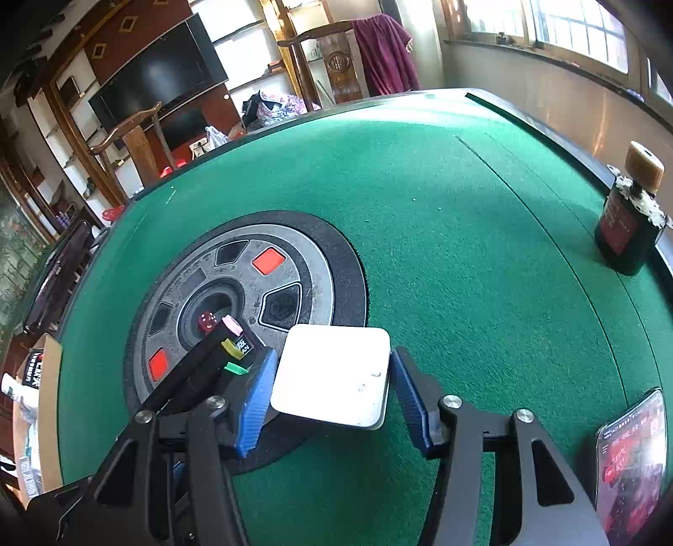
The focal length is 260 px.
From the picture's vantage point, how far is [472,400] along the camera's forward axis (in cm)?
10.3

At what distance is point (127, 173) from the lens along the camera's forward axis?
183.7 cm

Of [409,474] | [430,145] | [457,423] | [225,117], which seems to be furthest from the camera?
[225,117]

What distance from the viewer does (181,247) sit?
0.848ft

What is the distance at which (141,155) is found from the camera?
72.4 centimetres

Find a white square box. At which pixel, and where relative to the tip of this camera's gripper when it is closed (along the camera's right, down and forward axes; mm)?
(332,374), offset (-2, 4, -19)

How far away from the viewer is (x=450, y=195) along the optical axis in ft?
0.625

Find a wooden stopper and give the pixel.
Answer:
(644, 166)

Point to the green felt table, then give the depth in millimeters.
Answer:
(442, 210), 183 millimeters

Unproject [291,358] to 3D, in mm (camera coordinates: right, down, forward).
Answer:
(-20, 35, 118)

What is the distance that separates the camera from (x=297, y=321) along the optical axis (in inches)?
6.17

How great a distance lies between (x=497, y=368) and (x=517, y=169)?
207 mm

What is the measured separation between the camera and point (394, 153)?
25.5 cm

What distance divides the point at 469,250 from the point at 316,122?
38.1 centimetres

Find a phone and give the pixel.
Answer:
[631,462]

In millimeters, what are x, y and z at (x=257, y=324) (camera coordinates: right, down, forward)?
(-50, 26, 163)

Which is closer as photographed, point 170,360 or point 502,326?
point 502,326

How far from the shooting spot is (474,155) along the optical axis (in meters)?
0.222

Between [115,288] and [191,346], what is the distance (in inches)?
8.90

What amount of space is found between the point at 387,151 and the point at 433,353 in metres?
0.231
